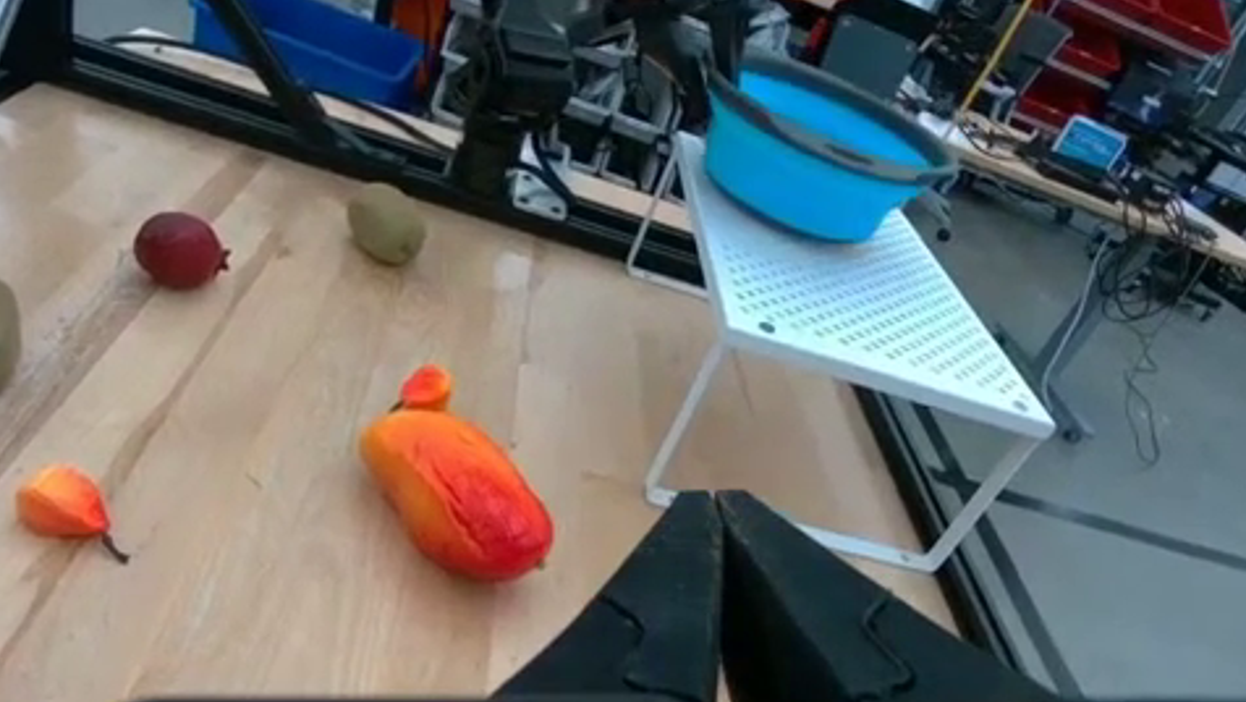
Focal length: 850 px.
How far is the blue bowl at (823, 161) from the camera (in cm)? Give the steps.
Physical size ~ 14.3 cm
Opposite edges: (714, 104), (906, 200)
Apparent size = sqrt((906 - 714)**2 + (200 - 104)**2) = 215 px
Distance from the camera = focal length * physical size / apparent size = 850 * 14.3 / 215 = 56.5 cm
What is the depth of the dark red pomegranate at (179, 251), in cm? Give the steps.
Physical size ~ 4.9 cm
Opposite edges: (154, 215), (202, 284)
Apparent size = sqrt((202 - 154)**2 + (284 - 215)**2) = 84 px
Distance from the camera = focal length * physical size / apparent size = 850 * 4.9 / 84 = 49.6 cm
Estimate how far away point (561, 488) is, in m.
0.52
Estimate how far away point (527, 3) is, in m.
0.70
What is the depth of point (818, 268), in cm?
56.9
